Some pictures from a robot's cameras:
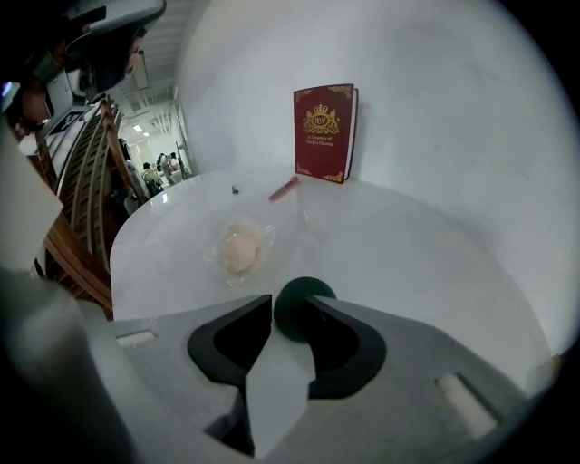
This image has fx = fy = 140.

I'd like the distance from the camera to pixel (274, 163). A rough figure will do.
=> about 58 centimeters
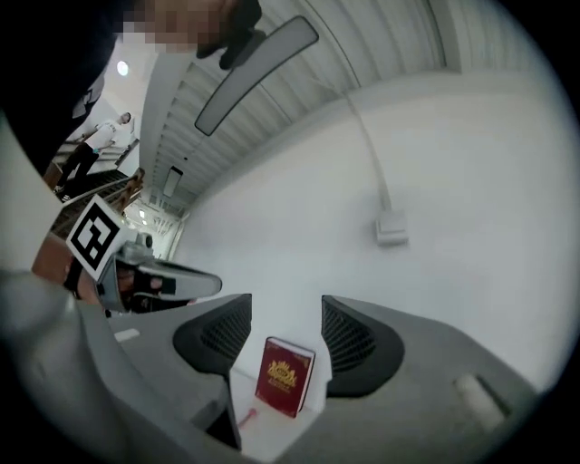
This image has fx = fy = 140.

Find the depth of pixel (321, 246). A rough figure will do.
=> about 46 centimeters
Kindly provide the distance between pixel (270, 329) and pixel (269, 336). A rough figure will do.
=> about 3 centimeters
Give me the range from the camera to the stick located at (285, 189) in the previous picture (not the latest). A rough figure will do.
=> about 30 centimeters
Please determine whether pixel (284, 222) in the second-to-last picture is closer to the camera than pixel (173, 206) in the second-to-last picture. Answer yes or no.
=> yes
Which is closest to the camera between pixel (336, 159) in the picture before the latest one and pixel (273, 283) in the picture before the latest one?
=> pixel (273, 283) in the picture before the latest one
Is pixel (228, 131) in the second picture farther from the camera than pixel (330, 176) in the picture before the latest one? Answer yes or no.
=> yes
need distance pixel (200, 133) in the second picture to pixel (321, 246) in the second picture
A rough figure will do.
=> about 190 centimeters
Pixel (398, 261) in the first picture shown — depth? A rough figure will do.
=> about 14 centimeters
